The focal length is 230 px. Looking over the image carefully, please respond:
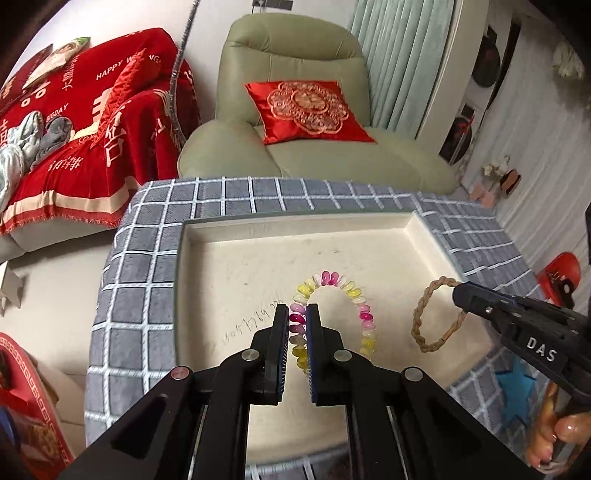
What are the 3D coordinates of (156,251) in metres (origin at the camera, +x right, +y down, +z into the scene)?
(-0.155, -0.001, 0.214)

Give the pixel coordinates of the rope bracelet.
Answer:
(421, 314)

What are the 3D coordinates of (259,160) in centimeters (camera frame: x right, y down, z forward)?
(-9.5, -22.5, 52.3)

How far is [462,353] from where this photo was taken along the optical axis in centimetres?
18.6

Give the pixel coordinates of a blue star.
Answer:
(517, 391)

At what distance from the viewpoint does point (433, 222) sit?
33.5cm

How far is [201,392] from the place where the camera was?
6.3cm

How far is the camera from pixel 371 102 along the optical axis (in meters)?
1.04

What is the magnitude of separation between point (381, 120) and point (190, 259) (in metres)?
1.25

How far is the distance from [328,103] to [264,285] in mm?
810

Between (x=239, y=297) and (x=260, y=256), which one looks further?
(x=260, y=256)

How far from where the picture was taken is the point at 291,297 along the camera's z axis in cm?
20.6

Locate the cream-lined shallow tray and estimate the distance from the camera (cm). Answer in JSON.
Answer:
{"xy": [259, 236], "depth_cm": 24.4}

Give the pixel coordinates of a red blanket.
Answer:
(74,129)

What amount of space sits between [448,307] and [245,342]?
0.23 m

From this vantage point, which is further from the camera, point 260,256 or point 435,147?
point 435,147

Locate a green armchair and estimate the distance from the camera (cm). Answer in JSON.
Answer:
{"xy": [296, 111], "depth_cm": 68.0}

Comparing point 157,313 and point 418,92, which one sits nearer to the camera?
point 157,313

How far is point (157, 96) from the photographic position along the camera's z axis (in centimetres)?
49.3

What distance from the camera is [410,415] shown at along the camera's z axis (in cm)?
4.9

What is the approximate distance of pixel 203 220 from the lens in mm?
212

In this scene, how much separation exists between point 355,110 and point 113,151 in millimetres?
1069
